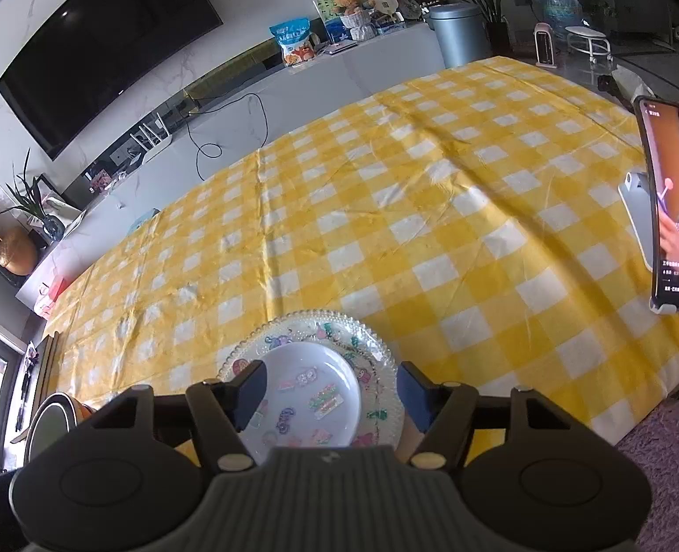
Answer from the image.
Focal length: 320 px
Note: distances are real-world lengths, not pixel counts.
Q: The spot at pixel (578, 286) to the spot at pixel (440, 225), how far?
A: 12.6 cm
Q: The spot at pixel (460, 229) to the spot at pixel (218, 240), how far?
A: 28.2 cm
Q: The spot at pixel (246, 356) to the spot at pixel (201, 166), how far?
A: 143.2 cm
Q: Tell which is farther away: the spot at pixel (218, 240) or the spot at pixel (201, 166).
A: the spot at pixel (201, 166)
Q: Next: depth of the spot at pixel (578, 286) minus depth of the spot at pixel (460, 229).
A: -7.4 cm
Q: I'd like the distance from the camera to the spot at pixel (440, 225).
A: 27.0 cm
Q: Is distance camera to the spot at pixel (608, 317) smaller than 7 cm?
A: nope
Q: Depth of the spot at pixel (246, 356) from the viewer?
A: 23.5 cm
